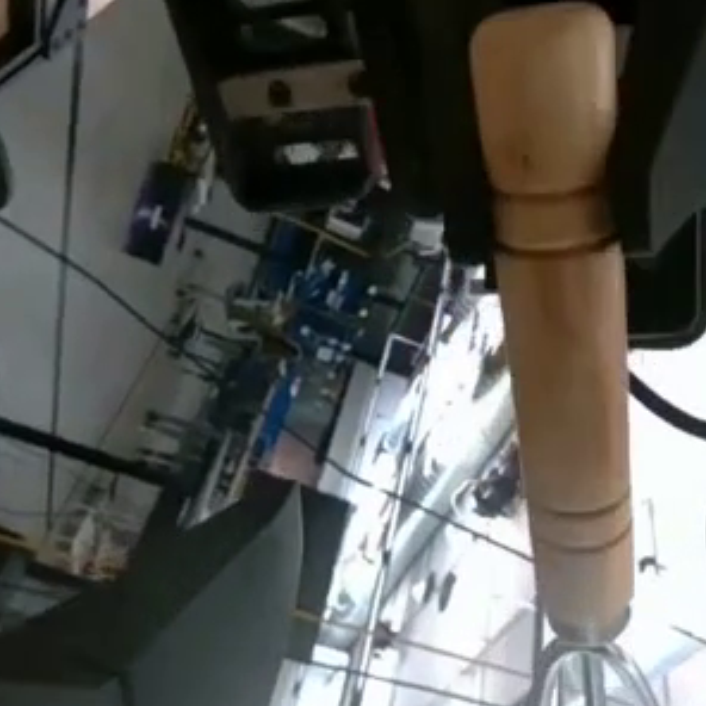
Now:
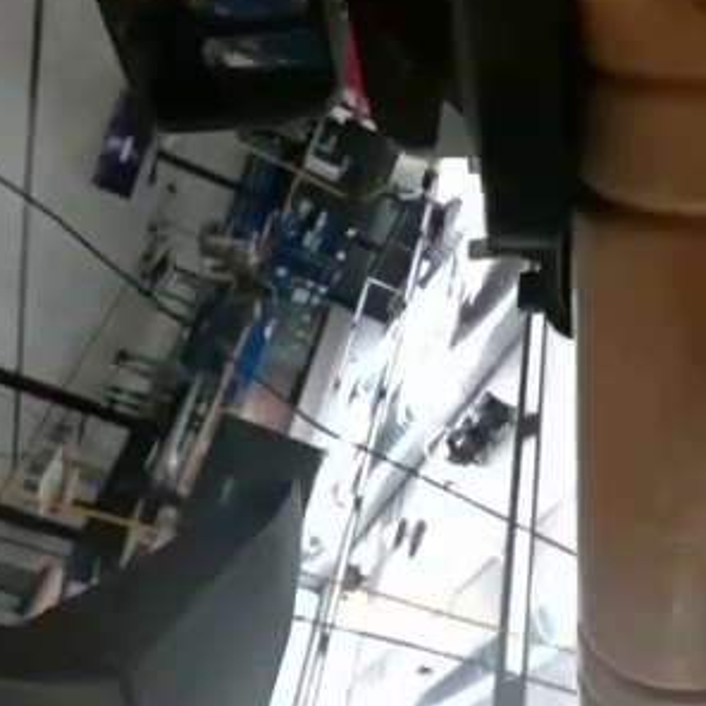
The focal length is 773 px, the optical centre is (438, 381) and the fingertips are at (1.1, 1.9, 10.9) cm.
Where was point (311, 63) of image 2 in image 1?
[351, 159]
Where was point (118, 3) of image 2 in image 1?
[221, 126]
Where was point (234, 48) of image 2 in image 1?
[295, 151]
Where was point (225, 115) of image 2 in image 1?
[291, 199]
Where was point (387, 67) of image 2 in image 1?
[404, 168]
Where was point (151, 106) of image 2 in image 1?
[239, 195]
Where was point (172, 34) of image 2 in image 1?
[254, 144]
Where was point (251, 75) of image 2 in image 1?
[307, 168]
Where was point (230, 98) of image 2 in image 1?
[294, 187]
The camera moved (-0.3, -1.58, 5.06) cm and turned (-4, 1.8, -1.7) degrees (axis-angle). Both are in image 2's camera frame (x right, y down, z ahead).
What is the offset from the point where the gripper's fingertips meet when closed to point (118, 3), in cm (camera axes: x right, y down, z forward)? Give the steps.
Match in image 1: (221, 126)
Lens distortion: small
Corrected for the turn = (221, 126) rotated by (4, -1.8, 1.7) degrees = (197, 55)
Shift in x = 197 - 118 = 79 px
Pixels from centre = 197 - 438 = -241 px
Depth = (focal length * move right - pixels from centre * move ahead) / shift = (773 * (-0.3) - (-241) * 5.06) / 79 = (-231.9 - (-1219.46)) / 79 = 987.56 / 79 = 12.5 cm
Right of the camera = (x - centre x) * depth / focal length = (118 - 438) * 12.5 / 773 = -5.2 cm
Down from the camera = (y - centre y) * depth / focal length = (3 - 381) * 12.5 / 773 = -6.1 cm
Offset = (right, down, depth) - fingertips = (-5.2, -6.1, 12.5) - (1.1, 1.9, 10.9) = (-6.3, -8.0, 1.6) cm
Between the fingers? no
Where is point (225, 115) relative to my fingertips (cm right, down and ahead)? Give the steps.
Match in image 1: (291, 199)
Lens distortion: small
Corrected for the turn = (291, 199) rotated by (4, -1.8, 1.7) degrees = (269, 135)
Shift in x = 269 - 225 = 44 px
Pixels from centre = 269 - 438 = -169 px
Depth = (focal length * move right - pixels from centre * move ahead) / shift = (773 * (-0.3) - (-169) * 5.06) / 44 = (-231.9 - (-855.14)) / 44 = 623.24 / 44 = 14.2 cm
Right of the camera = (x - centre x) * depth / focal length = (225 - 438) * 14.2 / 773 = -3.9 cm
Down from the camera = (y - centre y) * depth / focal length = (115 - 381) * 14.2 / 773 = -4.9 cm
Offset = (right, down, depth) - fingertips = (-3.9, -4.9, 14.2) - (1.1, 1.9, 10.9) = (-5.0, -6.8, 3.3) cm
Between the fingers? no
